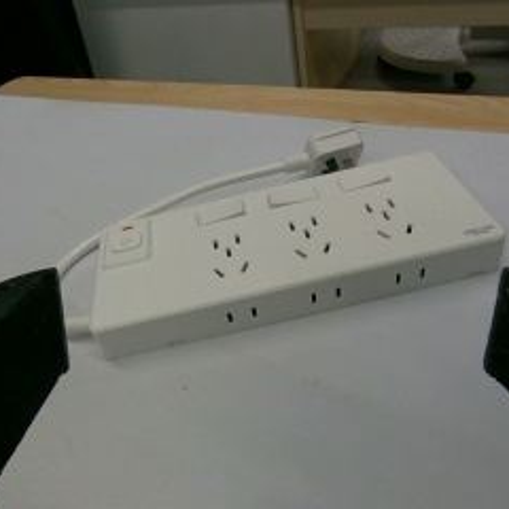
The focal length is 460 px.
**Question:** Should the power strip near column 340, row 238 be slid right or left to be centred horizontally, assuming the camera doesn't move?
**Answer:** Left

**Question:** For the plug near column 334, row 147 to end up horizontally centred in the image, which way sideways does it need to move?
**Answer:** Left

